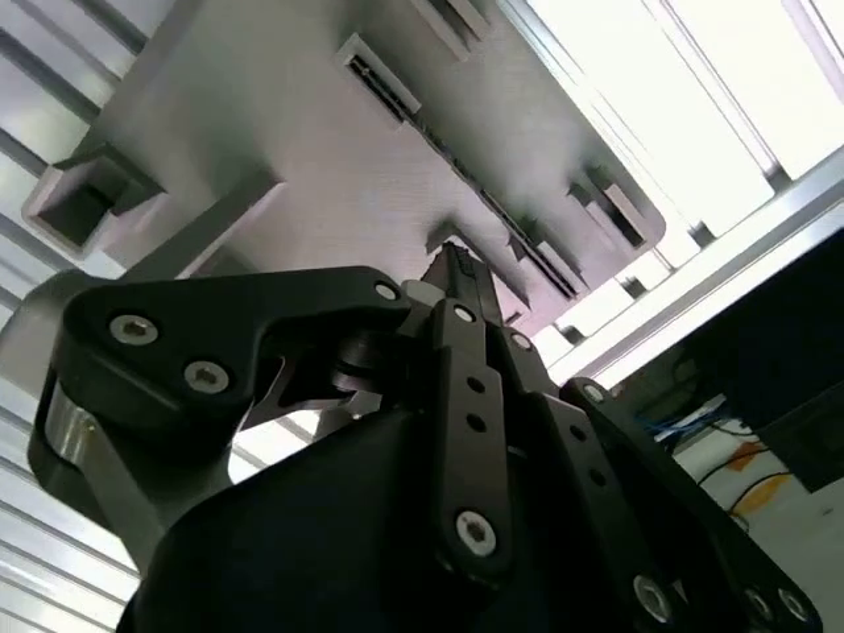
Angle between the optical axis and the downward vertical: 29°
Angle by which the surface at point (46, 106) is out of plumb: 90°
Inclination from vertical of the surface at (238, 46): 89°
